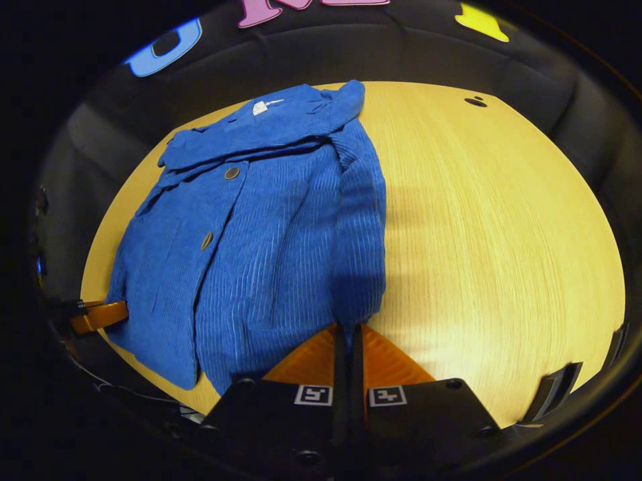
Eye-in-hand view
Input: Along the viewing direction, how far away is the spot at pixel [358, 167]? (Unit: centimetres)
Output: Approximately 19.9 cm.
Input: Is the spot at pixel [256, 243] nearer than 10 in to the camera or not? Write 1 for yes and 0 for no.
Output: 1
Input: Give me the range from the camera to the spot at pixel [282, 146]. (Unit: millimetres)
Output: Looks like 252 mm.
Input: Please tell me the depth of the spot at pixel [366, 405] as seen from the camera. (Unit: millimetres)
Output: Close to 57 mm.
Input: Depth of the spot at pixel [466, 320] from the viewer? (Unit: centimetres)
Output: Roughly 12.7 cm.
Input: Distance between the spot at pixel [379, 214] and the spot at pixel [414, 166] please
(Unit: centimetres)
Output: Roughly 9.8 cm.
